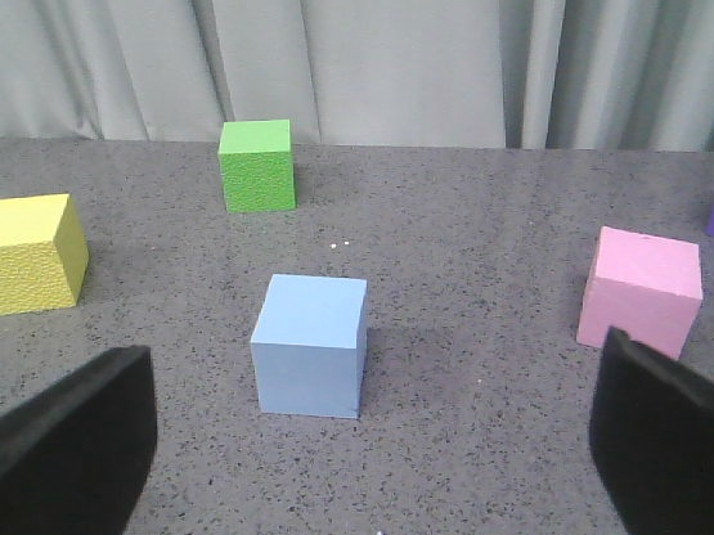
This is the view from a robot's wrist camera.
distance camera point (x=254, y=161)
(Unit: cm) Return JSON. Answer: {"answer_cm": 54}
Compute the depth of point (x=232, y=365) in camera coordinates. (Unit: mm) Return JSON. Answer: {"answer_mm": 425}
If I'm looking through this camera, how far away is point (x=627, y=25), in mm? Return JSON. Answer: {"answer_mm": 591}
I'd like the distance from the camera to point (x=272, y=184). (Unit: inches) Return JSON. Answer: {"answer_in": 22}
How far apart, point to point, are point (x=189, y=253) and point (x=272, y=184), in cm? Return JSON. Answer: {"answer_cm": 9}
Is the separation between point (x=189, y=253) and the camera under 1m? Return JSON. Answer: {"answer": true}
